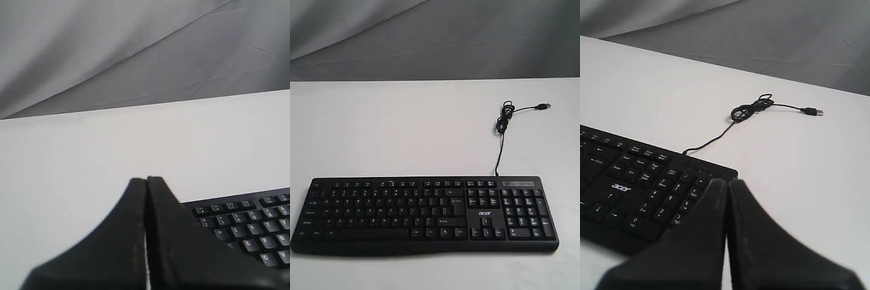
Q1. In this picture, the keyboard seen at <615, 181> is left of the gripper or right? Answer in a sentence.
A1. For the keyboard seen at <615, 181>, it's left.

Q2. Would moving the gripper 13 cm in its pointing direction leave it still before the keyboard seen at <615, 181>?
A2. Yes.

